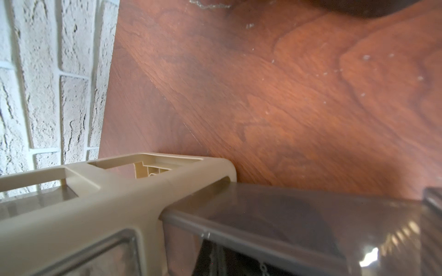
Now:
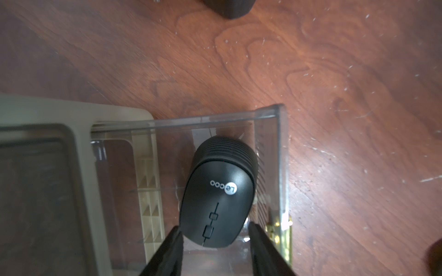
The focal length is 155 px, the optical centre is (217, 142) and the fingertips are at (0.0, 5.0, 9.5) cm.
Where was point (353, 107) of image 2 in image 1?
out of view
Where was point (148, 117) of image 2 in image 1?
[228, 171]
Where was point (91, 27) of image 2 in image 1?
[188, 72]
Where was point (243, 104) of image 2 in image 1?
[397, 169]
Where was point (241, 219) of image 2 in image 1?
out of view
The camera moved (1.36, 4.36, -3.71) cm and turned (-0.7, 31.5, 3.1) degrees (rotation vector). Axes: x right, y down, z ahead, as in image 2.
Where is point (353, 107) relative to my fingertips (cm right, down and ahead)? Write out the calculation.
Match in image 1: out of view, so can't triangulate
Depth by eye ≈ 14.5 cm
Right of the camera ≈ 12.7 cm
Down from the camera ≈ -3.0 cm
Offset = (right, down, depth) - fingertips = (12.7, -3.0, 14.5) - (0.0, 5.0, 9.5) = (12.7, -8.0, 5.0) cm
Between the fingers? no
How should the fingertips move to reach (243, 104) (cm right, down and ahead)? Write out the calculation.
Match in image 1: (397, 169)
Lens distortion: small, but non-square pixels can throw off triangulation
Depth by eye ≈ 15.4 cm
Right of the camera ≈ 2.5 cm
Down from the camera ≈ -3.5 cm
Offset = (right, down, depth) - fingertips = (2.5, -3.5, 15.4) - (0.0, 5.0, 9.5) = (2.5, -8.5, 5.9) cm
Between the fingers? no
